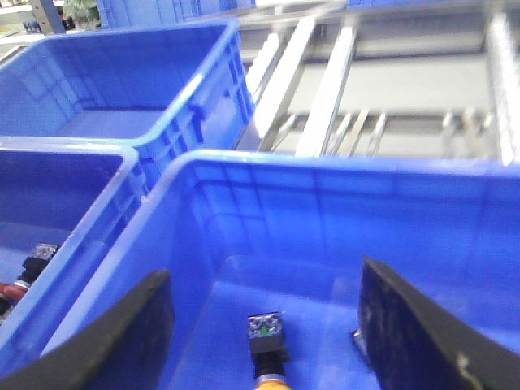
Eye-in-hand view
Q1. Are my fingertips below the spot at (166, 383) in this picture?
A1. No.

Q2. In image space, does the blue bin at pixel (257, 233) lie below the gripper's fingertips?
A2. No.

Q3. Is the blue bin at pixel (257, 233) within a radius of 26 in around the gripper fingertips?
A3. Yes.

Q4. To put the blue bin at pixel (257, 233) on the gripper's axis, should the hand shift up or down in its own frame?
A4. Down.

